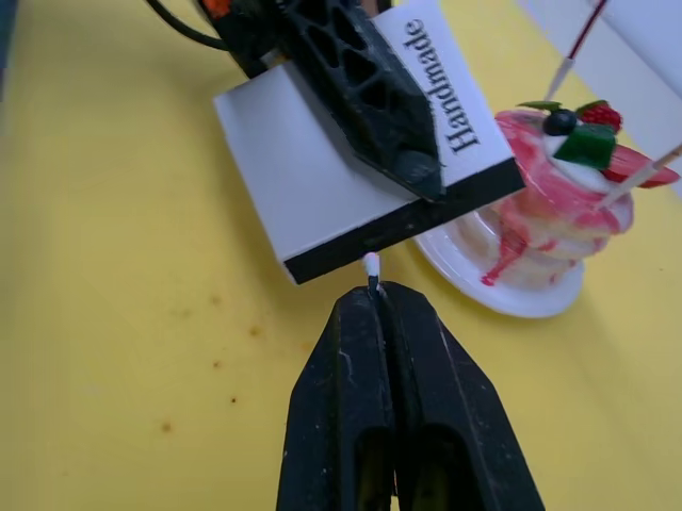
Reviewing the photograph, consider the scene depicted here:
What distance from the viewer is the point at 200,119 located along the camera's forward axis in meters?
0.222

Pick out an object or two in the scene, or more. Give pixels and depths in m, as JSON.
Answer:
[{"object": "match", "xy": [373, 267], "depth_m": 0.105}]

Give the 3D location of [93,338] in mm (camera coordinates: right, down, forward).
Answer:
(-89, 31, 148)

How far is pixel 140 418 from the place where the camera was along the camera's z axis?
0.139 m

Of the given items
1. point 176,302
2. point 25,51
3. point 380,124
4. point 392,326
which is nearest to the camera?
point 392,326

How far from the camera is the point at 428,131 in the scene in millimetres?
130

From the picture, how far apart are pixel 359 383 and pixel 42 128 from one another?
0.201 meters

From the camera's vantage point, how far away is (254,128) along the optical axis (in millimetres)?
149

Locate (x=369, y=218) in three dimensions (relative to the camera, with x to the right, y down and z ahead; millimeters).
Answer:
(10, -11, 140)

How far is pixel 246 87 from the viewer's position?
15.0cm

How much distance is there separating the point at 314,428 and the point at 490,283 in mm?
174

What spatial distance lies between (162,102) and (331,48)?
12.8cm

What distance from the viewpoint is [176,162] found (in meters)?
0.202

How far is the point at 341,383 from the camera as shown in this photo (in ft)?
0.210

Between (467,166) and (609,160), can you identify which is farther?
(609,160)

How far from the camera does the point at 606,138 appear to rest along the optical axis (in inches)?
7.00

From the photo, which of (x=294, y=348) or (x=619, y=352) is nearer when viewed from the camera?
(x=294, y=348)

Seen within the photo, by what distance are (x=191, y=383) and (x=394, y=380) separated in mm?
107
